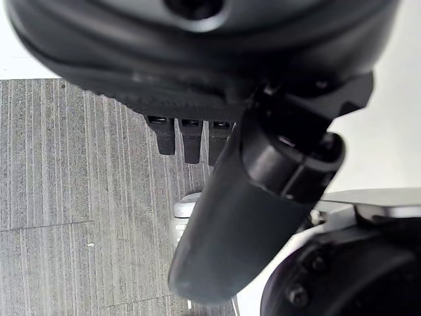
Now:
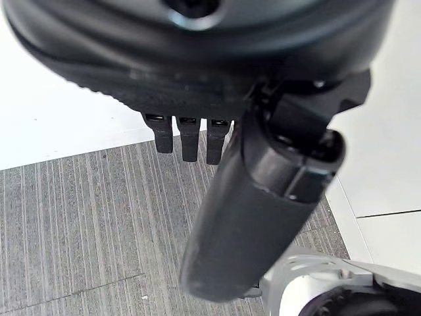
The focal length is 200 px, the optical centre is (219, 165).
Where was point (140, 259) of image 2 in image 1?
[91, 205]
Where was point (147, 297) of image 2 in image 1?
[93, 245]
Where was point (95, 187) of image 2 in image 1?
[47, 120]
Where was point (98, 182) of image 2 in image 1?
[52, 115]
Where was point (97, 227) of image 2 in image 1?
[45, 164]
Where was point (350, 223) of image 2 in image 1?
hidden
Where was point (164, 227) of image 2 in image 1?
[122, 177]
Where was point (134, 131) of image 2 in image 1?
hidden
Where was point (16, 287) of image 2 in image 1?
out of view
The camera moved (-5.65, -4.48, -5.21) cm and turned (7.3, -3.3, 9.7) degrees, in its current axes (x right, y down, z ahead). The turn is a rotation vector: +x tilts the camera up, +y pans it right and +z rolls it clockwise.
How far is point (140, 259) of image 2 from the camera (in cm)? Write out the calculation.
In image 1: (91, 205)
Lens distortion: small
Without the rotation = (91, 205) rotated by (-7.3, 3.3, -9.7) degrees = (113, 251)
Parallax in x = 113 - 140 = -27 px
Pixels from centre = 113 - 219 = -106 px
Depth = (focal length * move right - pixels from centre * move ahead) / parallax = (200 * (-5.65) - (-106) * (-5.21)) / (-27) = (-1130 - 552.26) / (-27) = -1682.26 / (-27) = 62.3 cm
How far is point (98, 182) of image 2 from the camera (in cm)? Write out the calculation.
In image 1: (52, 115)
Lens distortion: small
Without the rotation = (52, 115) rotated by (-7.3, 3.3, -9.7) degrees = (69, 169)
Parallax in x = 69 - 98 = -29 px
Pixels from centre = 69 - 219 = -150 px
Depth = (focal length * move right - pixels from centre * move ahead) / parallax = (200 * (-5.65) - (-150) * (-5.21)) / (-29) = (-1130 - 781.5) / (-29) = -1911.5 / (-29) = 65.9 cm
